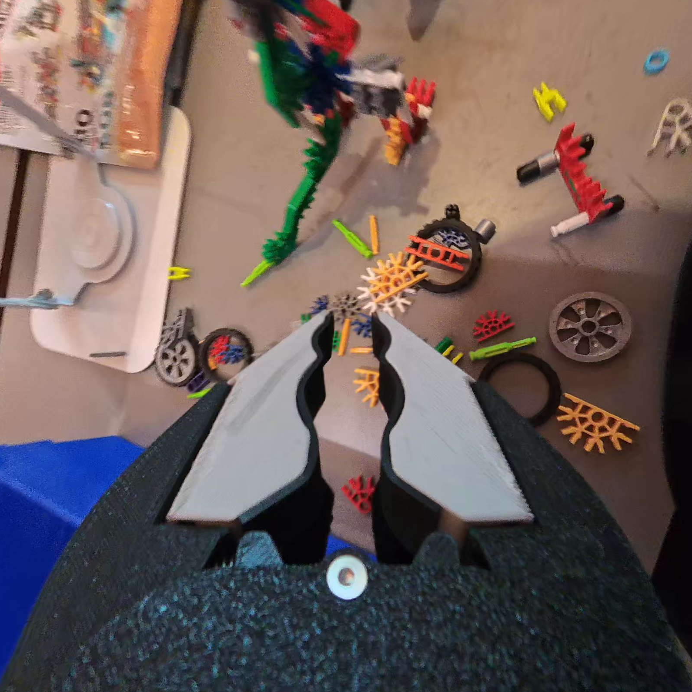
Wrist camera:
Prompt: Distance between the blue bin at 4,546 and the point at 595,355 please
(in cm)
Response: It's about 41.7 cm.

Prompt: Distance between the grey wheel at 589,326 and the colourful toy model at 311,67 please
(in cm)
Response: It's about 19.4 cm.

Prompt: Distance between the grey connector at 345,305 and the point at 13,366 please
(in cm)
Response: It's about 37.1 cm.

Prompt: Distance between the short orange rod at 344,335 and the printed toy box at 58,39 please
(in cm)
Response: It's about 40.0 cm.

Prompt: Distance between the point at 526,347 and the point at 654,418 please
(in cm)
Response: It's about 7.2 cm.

